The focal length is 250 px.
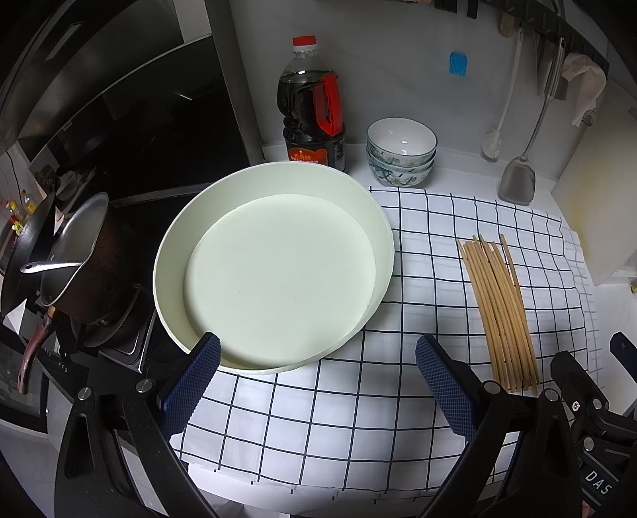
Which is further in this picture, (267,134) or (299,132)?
(267,134)

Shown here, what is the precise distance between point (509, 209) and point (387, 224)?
0.954 feet

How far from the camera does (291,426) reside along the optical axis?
0.23 meters

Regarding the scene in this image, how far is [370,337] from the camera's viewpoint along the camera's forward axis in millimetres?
276

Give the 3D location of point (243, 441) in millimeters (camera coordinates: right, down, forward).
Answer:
(-85, 197, 215)

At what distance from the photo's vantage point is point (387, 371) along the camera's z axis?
0.25 m

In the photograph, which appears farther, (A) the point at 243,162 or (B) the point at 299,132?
(A) the point at 243,162

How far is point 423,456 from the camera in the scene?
192mm

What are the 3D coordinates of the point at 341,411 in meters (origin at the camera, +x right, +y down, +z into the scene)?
(0.025, 0.157, 0.233)

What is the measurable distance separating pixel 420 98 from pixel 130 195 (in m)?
0.69

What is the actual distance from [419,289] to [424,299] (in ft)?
0.05

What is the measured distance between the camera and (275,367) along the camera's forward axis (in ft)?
0.79

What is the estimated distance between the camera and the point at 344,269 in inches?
11.84

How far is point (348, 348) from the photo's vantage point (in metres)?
0.27

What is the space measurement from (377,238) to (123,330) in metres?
0.38

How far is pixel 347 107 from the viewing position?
370 millimetres

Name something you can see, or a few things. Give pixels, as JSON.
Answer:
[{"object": "pot", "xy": [84, 275]}]

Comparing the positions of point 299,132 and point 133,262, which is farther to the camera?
point 299,132
